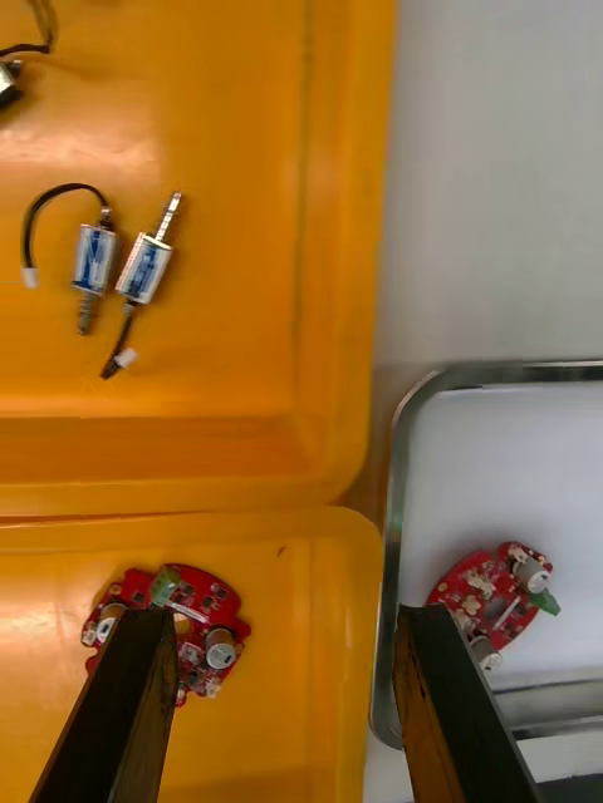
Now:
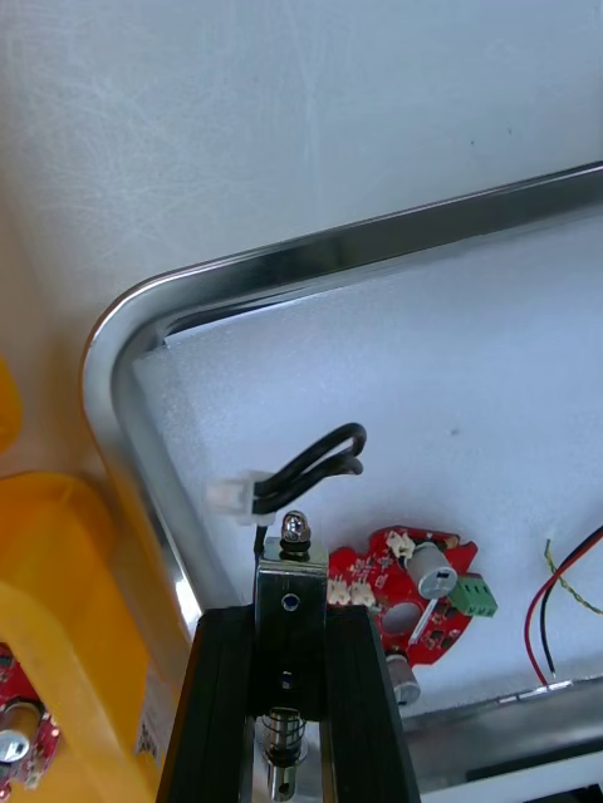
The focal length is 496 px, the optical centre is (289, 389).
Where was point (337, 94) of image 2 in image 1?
[554, 280]
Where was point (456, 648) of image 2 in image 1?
[516, 641]
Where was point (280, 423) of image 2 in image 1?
[464, 460]
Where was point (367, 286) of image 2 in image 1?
[538, 388]
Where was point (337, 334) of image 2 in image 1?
[513, 412]
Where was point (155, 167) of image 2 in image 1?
[448, 294]
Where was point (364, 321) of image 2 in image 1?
[530, 408]
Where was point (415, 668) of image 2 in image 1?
[485, 652]
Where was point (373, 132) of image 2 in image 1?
[566, 304]
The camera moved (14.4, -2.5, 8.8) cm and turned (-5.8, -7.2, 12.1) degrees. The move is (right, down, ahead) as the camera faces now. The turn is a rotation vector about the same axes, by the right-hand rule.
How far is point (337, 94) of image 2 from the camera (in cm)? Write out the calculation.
In image 1: (554, 280)
Lens distortion: small
Without the rotation = (554, 280) rotated by (5.8, 7.2, -12.1) degrees = (613, 148)
Shift in x = 613 - 337 = 276 px
Pixels from centre = 613 - 289 = 324 px
Depth = (focal length · move right - pixels from centre · move ahead) / shift = (496 · 14.4 - 324 · 8.8) / 276 = (7142.4 - 2851.2) / 276 = 4291.2 / 276 = 15.5 cm
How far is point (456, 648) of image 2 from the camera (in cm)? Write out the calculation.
In image 1: (516, 641)
Lens distortion: small
Without the rotation = (516, 641) rotated by (5.8, 7.2, -12.1) degrees = (630, 537)
Shift in x = 630 - 456 = 174 px
Pixels from centre = 630 - 289 = 341 px
Depth = (focal length · move right - pixels from centre · move ahead) / shift = (496 · 14.4 - 341 · 8.8) / 174 = (7142.4 - 3000.8) / 174 = 4141.6 / 174 = 23.8 cm
